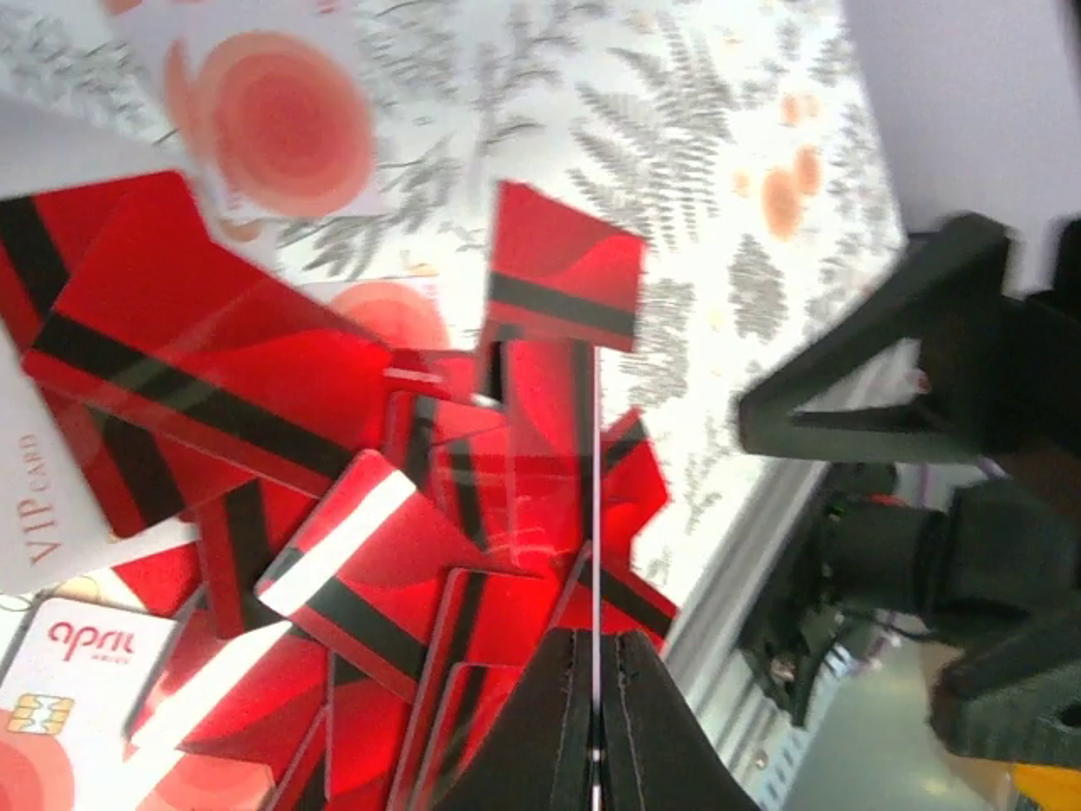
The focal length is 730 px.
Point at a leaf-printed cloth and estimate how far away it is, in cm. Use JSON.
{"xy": [673, 110], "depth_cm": 35.0}
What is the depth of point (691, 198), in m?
0.361
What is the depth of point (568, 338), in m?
0.301
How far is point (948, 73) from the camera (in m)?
0.524
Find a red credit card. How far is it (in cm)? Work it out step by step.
Location: (355, 582)
Endpoints: (329, 648), (429, 502)
Size in the image = sqrt((429 - 329)^2 + (648 - 502)^2) = 177 px
Actual size: about 5.4 cm
Distance from the camera = focal length * actual size / size in the image = 730 * 5.4 / 177 = 22.3 cm
